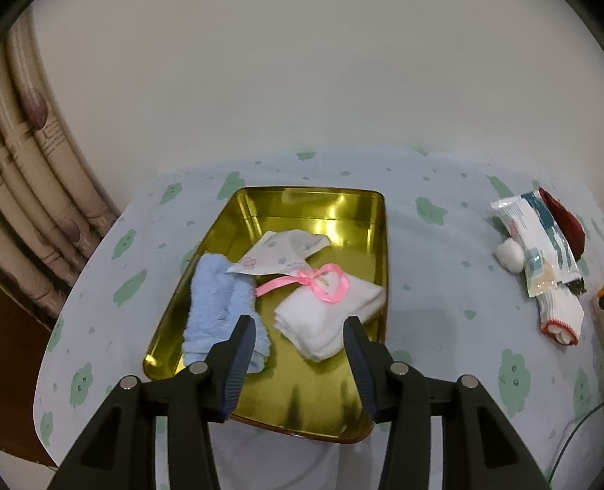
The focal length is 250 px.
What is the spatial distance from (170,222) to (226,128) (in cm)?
20.4

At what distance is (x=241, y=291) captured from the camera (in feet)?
0.702

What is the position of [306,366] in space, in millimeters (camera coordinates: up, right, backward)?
(-100, 4, -185)

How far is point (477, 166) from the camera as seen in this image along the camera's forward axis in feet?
1.187

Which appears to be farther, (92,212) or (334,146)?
(92,212)

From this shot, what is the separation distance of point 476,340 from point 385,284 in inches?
4.57

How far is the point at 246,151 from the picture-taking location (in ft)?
1.443

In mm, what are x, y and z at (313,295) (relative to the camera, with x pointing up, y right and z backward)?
(-42, 9, -200)

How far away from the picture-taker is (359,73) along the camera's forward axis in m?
0.314

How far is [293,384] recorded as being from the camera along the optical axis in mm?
175

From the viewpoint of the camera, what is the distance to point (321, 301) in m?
0.196

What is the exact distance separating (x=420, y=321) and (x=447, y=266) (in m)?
0.078

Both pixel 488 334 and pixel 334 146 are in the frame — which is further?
pixel 334 146

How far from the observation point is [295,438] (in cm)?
14.0

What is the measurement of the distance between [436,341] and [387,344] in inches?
1.87

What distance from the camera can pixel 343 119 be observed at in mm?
377

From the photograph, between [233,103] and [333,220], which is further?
[233,103]

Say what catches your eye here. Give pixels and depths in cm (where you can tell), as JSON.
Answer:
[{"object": "blue towel", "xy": [219, 303], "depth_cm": 19.6}, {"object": "pink ribbon", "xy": [323, 284], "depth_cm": 20.5}, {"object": "printed packet", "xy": [283, 252], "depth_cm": 21.9}, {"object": "white folded cloth", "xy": [331, 319], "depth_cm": 18.2}, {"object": "gold tray", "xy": [376, 260]}]
